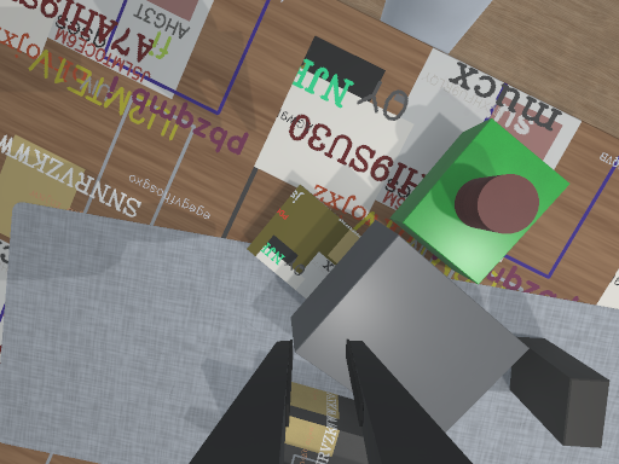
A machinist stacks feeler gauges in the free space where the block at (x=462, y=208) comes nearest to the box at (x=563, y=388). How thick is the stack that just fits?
7.8 cm.
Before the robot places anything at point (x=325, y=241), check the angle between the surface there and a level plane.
0°.
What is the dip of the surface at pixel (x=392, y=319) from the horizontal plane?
12°.
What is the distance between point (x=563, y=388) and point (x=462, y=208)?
14.0 cm.
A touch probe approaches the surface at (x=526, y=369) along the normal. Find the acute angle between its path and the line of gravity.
90°.
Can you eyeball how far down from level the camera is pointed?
84°.
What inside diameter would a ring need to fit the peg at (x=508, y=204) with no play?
3.5 cm.
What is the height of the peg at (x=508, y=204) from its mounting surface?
3.6 cm.
